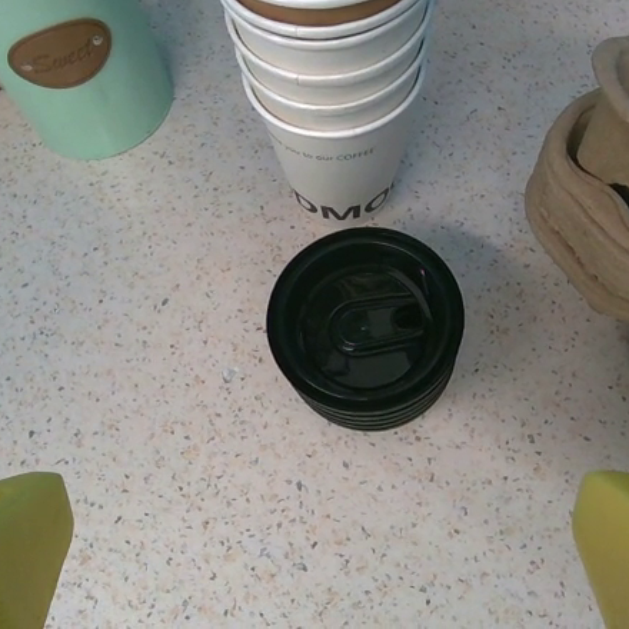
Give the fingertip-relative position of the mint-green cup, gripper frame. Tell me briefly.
Estimate: 14.2cm left, 7.4cm up and 26.2cm forward.
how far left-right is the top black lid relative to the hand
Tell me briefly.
2.4cm right, approximately.
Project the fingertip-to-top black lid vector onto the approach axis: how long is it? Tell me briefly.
Roughly 17.8cm ahead of the tips.
